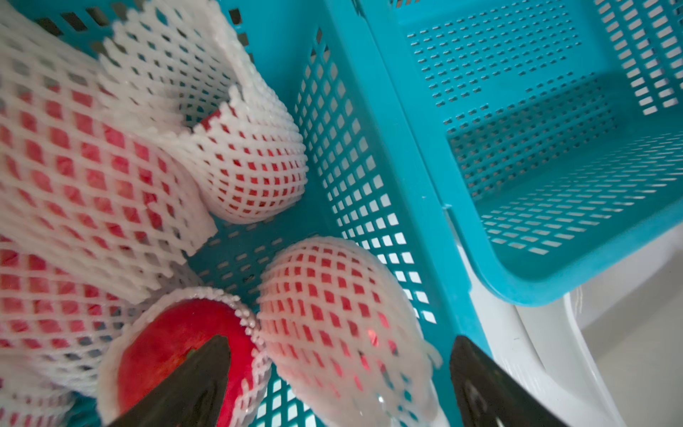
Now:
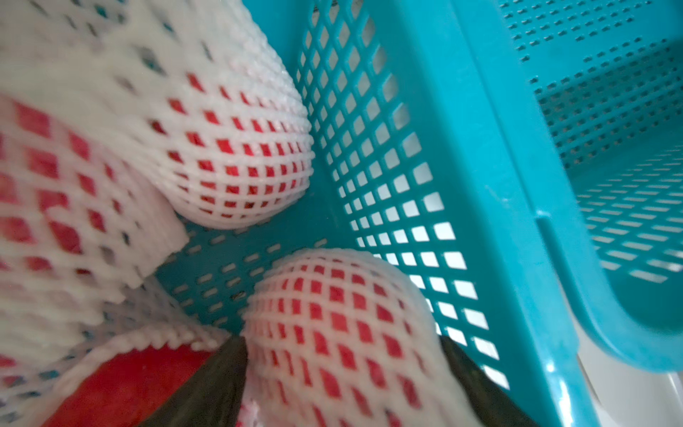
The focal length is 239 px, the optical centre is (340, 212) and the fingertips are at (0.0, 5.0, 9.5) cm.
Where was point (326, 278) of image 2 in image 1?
[319, 253]
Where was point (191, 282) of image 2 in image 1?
[212, 268]
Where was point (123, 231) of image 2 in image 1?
[184, 218]
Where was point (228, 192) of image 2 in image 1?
[250, 194]
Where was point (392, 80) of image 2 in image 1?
[357, 121]
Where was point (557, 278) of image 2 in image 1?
[461, 246]
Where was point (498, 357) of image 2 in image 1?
[428, 301]
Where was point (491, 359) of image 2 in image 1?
[425, 303]
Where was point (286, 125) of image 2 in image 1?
[288, 150]
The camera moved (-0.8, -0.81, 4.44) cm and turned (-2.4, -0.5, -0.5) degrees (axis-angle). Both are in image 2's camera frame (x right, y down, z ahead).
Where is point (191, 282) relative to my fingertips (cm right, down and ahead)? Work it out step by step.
Same point in image 1: (212, 268)
Lens distortion: small
Without the rotation = (212, 268) rotated by (2.4, 0.5, 0.5) degrees = (215, 256)
Disparity in y = 256 - 282 = -26 px
Pixels from centre = 256 - 212 = 44 px
Depth = (focal length · move down - pixels from centre · move ahead) / disparity = (239 · (-0.81) - 44 · 4.44) / (-26) = (-193.59 - 195.36) / (-26) = -388.95 / (-26) = 15.0 cm
Right of the camera ≈ -9.3 cm
Down from the camera ≈ 4.2 cm
Offset = (right, down, depth) - fingertips = (-9.3, 4.2, 15.0) - (0.0, 5.0, 9.5) = (-9.3, -0.8, 5.5) cm
Between the fingers? no
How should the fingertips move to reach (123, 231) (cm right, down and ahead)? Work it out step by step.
Same point in image 1: (184, 218)
Lens distortion: small
Without the rotation = (184, 218) rotated by (2.4, 0.5, 0.5) degrees = (187, 207)
Disparity in x = 187 - 123 = 64 px
Pixels from centre = 187 - 340 = -153 px
Depth = (focal length · move right - pixels from centre · move ahead) / disparity = (239 · (-0.8) - (-153) · 4.44) / 64 = (-191.2 - (-679.32)) / 64 = 488.12 / 64 = 7.6 cm
Right of the camera = (x - centre x) · depth / focal length = (123 - 340) · 7.6 / 239 = -6.9 cm
Down from the camera = (y - centre y) · depth / focal length = (231 - 212) · 7.6 / 239 = 0.6 cm
Offset = (right, down, depth) - fingertips = (-6.9, 0.6, 7.6) - (0.0, 5.0, 9.5) = (-6.9, -4.4, -1.9) cm
Between the fingers? no
